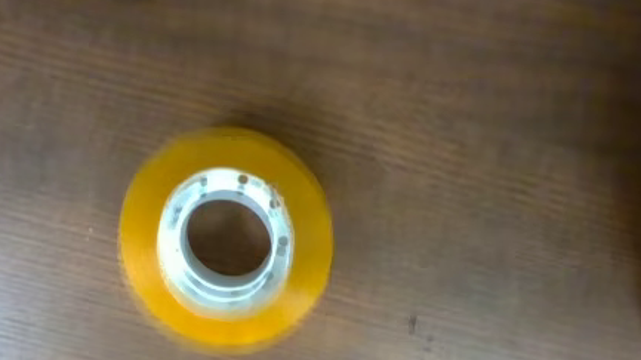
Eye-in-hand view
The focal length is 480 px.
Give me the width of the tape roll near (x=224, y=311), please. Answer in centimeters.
6
